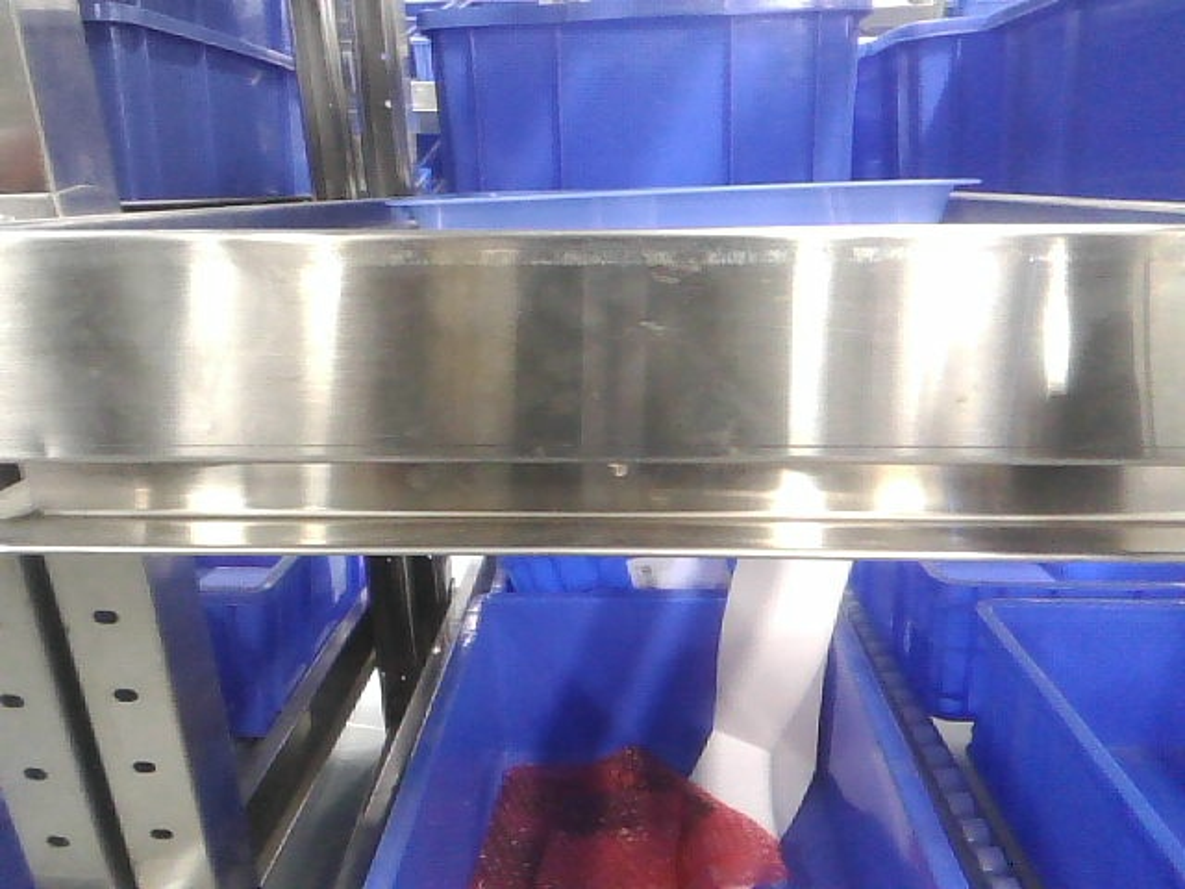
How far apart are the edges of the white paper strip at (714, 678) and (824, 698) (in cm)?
10.8
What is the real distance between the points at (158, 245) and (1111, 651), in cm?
93.8
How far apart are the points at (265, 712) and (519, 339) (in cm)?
82.8
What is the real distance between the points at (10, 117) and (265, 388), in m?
0.209
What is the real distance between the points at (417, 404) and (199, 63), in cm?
72.8
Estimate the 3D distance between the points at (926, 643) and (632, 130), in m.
0.631
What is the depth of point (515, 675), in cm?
90.8
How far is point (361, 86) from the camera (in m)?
1.010
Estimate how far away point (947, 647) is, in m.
0.961
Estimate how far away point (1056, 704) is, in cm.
73.2
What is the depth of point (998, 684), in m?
0.847
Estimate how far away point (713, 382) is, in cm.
26.7
